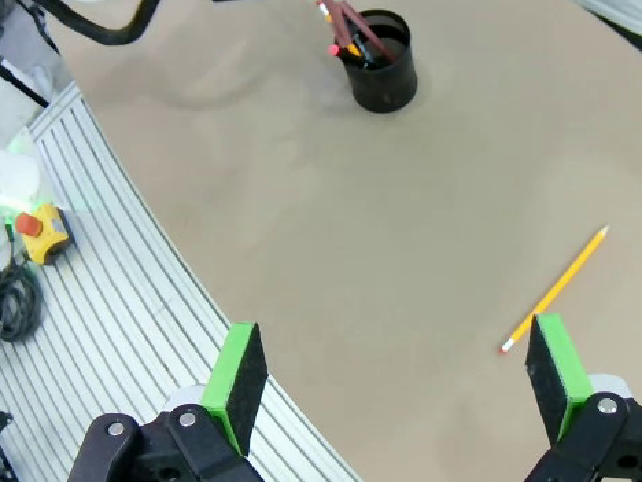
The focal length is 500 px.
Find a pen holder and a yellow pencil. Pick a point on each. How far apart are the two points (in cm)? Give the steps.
Pen holder: at (383, 87), depth: about 53.8 cm
Yellow pencil: at (597, 239), depth: about 51.5 cm
Difference in the image plane: about 28.9 cm
Depth difference = 53.8 - 51.5 = 2.3 cm
Distance = sqrt(difference in the image plane^2 + depth difference^2) = sqrt(28.9^2 + 2.3^2) = 29.0 cm
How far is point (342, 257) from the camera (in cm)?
54.9
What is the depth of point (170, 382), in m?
0.659
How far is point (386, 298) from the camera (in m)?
0.529
